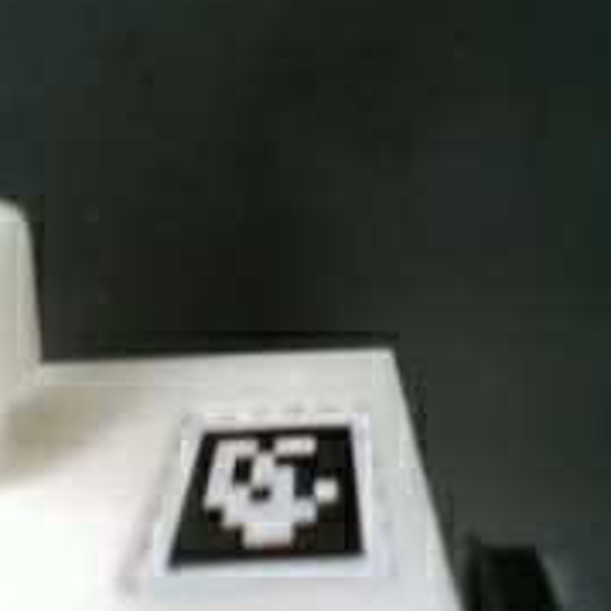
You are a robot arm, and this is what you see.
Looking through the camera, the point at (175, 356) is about 14 cm away.
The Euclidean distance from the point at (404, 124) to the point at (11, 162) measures 10 cm.
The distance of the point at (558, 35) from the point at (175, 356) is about 10 cm.
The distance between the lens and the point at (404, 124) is 13 cm.
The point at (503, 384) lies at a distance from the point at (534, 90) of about 4 cm.
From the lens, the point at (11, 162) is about 13 cm away.
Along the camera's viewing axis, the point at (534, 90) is 13 cm out.
